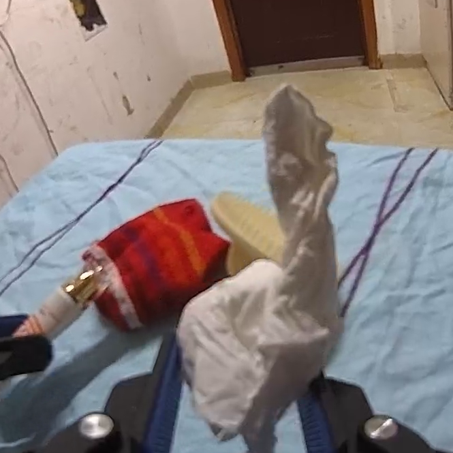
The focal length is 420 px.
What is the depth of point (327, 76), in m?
2.268
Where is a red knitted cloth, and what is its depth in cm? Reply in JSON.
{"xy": [166, 255], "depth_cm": 21.1}
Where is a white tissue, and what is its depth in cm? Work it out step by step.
Position in the image: (257, 336)
Opposite edges: (216, 434), (330, 151)
Span in the image = √((330 - 216)² + (434 - 151)²) = 305 px
Actual span ≈ 7.4 cm
Distance from the camera = focal length × actual span / span in the image = 420 × 7.4 / 305 = 10.2 cm
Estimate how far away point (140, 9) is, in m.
1.955
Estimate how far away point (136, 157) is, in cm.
34.5
